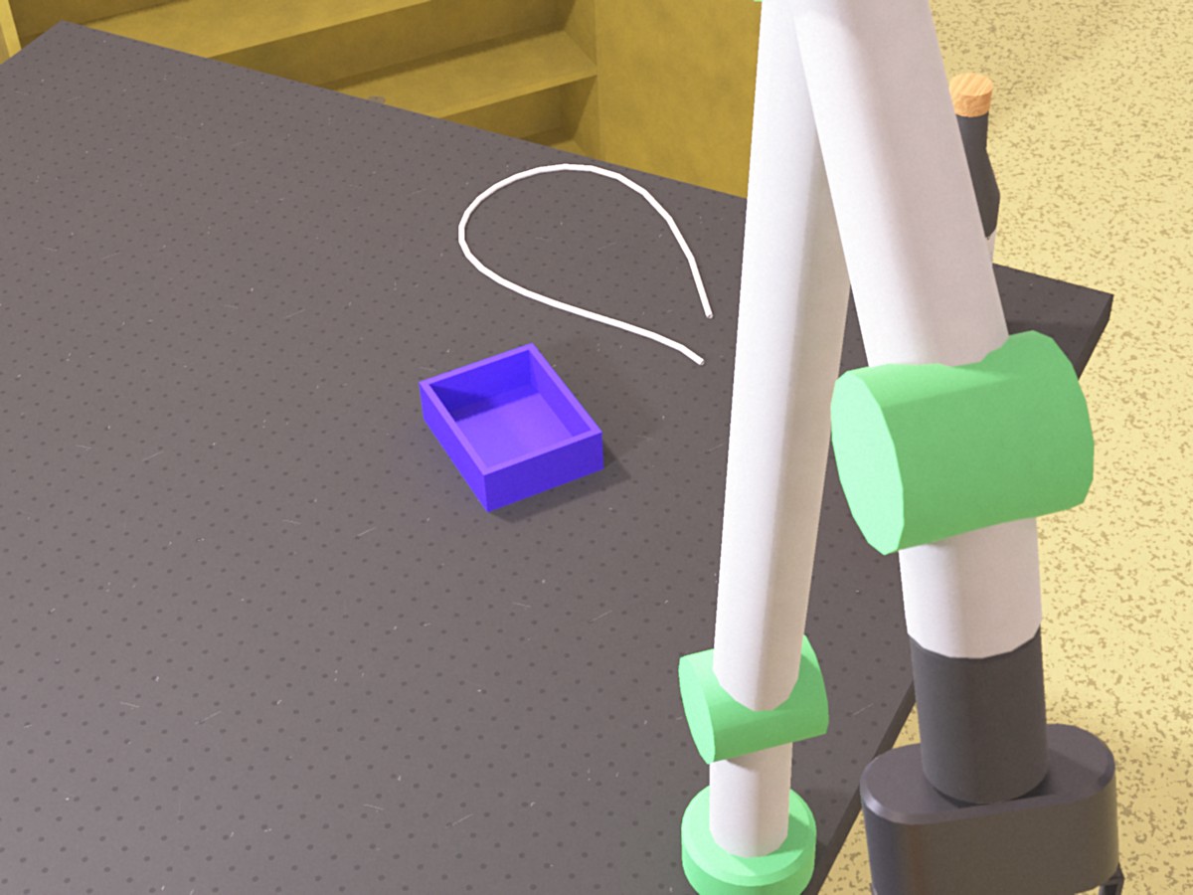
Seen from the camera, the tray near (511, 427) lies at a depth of 144 centimetres.
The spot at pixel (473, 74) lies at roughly 304 centimetres from the camera.
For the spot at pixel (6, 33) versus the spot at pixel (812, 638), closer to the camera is the spot at pixel (812, 638).
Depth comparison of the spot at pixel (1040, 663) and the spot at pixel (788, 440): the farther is the spot at pixel (788, 440).
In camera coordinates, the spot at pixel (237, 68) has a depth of 184 centimetres.
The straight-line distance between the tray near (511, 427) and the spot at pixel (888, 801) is 79 centimetres.
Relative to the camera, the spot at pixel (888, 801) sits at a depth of 68 centimetres.
